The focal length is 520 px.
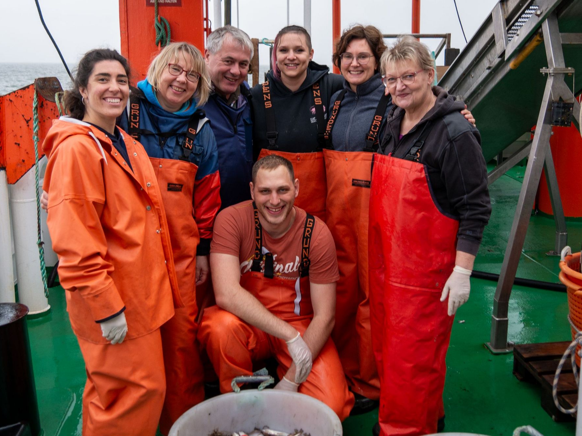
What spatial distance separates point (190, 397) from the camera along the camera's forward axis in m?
2.69

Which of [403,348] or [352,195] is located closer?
[403,348]

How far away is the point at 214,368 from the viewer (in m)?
2.74

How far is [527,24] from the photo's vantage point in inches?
134

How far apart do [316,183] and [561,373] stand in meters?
1.74

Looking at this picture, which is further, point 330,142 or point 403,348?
point 330,142

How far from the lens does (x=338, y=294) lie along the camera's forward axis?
2.98 meters

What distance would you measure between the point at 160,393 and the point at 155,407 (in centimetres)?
6

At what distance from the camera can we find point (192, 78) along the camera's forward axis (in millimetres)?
2560

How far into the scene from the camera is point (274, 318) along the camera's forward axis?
2.56 meters

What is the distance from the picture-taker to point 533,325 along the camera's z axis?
3862 millimetres

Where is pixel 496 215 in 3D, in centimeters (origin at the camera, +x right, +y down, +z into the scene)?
(291, -3, 730)

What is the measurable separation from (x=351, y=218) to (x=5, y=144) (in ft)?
8.66

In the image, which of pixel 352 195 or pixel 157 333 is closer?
pixel 157 333

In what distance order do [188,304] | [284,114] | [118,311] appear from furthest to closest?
[284,114] → [188,304] → [118,311]

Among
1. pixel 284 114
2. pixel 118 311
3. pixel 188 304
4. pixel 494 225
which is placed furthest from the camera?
pixel 494 225

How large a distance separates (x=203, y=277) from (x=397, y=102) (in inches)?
54.1

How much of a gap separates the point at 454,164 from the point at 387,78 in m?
0.52

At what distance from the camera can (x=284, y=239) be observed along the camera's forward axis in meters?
2.76

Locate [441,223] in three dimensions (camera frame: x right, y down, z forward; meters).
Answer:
(0.65, 0.02, 2.23)

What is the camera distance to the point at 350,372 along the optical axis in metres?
3.02

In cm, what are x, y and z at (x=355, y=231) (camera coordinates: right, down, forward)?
(36, 8, 286)

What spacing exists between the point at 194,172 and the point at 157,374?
982 millimetres
